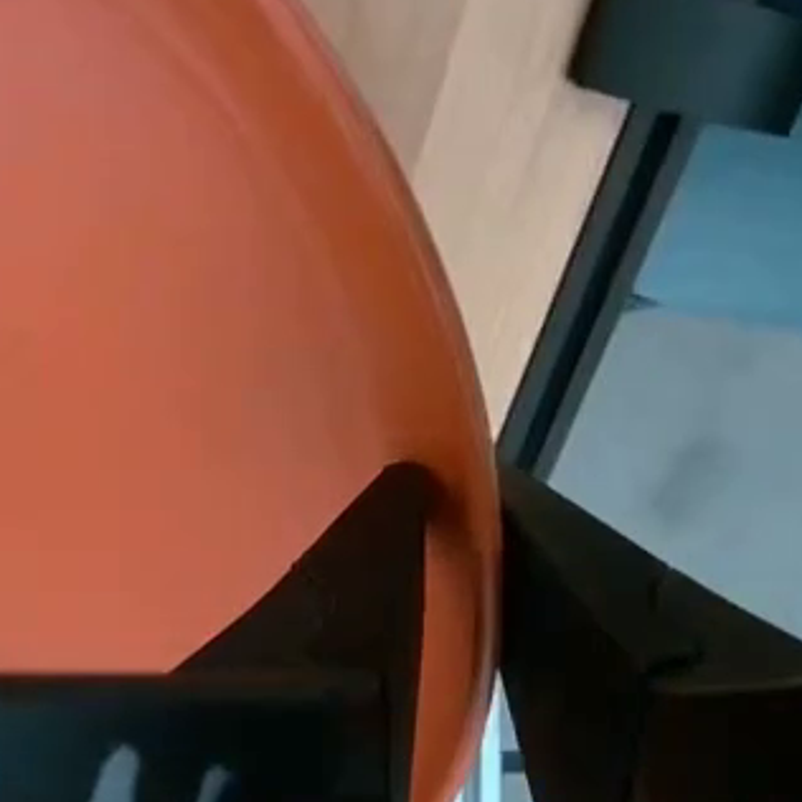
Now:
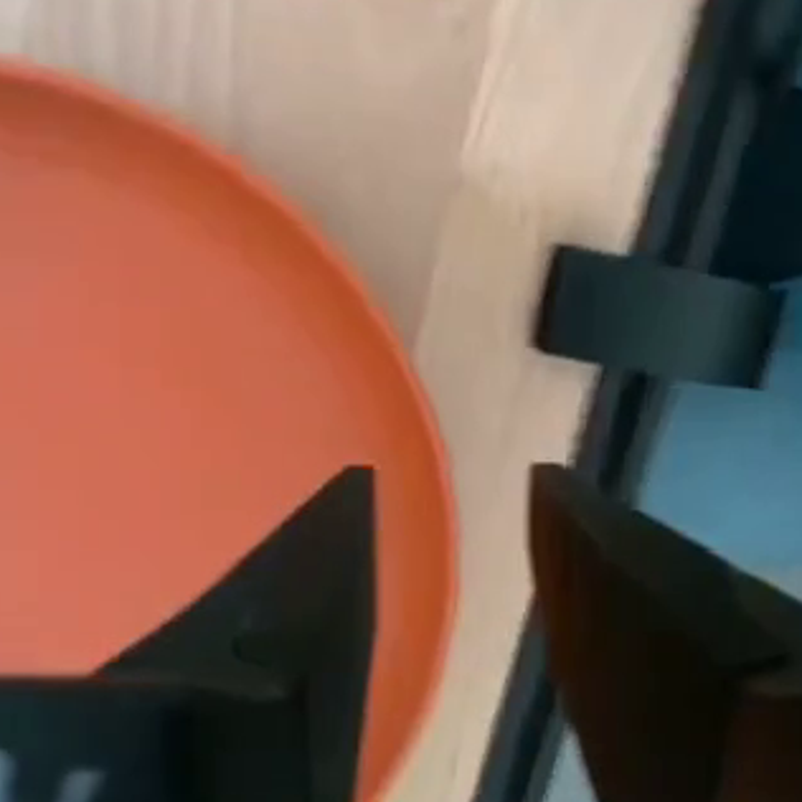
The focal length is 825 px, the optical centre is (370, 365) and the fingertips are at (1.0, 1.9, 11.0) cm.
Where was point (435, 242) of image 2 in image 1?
out of view
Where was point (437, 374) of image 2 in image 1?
[466, 103]
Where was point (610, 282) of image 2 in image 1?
[655, 10]
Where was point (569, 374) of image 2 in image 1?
[598, 111]
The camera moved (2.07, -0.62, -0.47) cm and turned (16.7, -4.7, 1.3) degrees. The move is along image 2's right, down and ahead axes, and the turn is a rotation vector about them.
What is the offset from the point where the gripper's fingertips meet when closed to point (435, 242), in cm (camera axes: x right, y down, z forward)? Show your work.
Match in image 1: out of view, so can't triangulate
Depth: about 19.1 cm
Right of the camera = (x - centre x) * depth / focal length = (435 - 370) * 19.1 / 825 = 1.5 cm
Down from the camera = (y - centre y) * depth / focal length = (242 - 365) * 19.1 / 825 = -2.8 cm
From the fingertips = (right, down, depth) - fingertips = (1.5, -2.8, 19.1) - (1.0, 1.9, 11.0) = (0.5, -4.7, 8.1) cm
If I closed now, would that point be between the fingertips? no
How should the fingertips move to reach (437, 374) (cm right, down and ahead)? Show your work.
Match in image 1: (466, 103)
Lens distortion: small
With the camera's turn undone = (466, 103) rotated by (-16.7, 4.7, -1.3) degrees = (526, 347)
Shift in x = 526 - 437 = 89 px
Pixels from centre = 526 - 370 = 156 px
Depth = (focal length * move right - pixels from centre * move ahead) / shift = (825 * 2.07 - 156 * (-0.47)) / 89 = (1707.75 - (-73.32)) / 89 = 1781.07 / 89 = 20.0 cm
Right of the camera = (x - centre x) * depth / focal length = (437 - 370) * 20.0 / 825 = 1.6 cm
Down from the camera = (y - centre y) * depth / focal length = (374 - 365) * 20.0 / 825 = 0.2 cm
From the fingertips = (right, down, depth) - fingertips = (1.6, 0.2, 20.0) - (1.0, 1.9, 11.0) = (0.6, -1.7, 9.0) cm
If I closed now, would that point be between the fingertips? no
